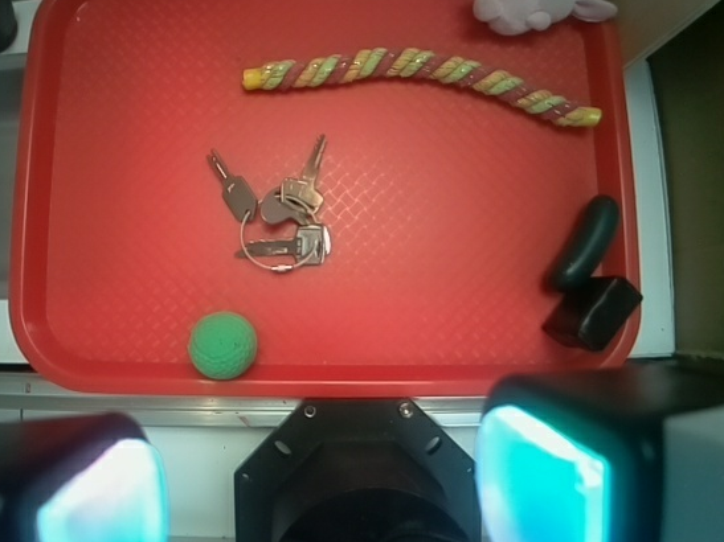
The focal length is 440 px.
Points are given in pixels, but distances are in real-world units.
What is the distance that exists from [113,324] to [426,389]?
0.697ft

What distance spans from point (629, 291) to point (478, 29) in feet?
0.683

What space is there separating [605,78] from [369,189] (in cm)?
18.5

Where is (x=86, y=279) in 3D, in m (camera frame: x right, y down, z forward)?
(-0.186, 0.005, 0.278)

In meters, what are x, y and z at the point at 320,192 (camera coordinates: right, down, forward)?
(-0.028, -0.054, 0.298)

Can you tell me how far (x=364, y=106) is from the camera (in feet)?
1.003

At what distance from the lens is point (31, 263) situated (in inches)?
10.46

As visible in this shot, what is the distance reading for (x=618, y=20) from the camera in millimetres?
313

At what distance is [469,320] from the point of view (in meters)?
0.302

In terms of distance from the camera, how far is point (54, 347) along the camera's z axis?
0.268 m

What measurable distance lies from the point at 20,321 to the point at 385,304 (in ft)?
0.794

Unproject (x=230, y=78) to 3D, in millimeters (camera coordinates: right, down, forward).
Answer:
(-91, -135, 298)

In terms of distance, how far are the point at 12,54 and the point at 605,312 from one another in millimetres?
452

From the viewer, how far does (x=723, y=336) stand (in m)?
0.288

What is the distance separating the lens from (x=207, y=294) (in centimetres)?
28.6

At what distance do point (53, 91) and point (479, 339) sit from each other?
345 millimetres

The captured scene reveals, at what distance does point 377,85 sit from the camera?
12.12 inches

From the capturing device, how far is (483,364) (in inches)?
11.86
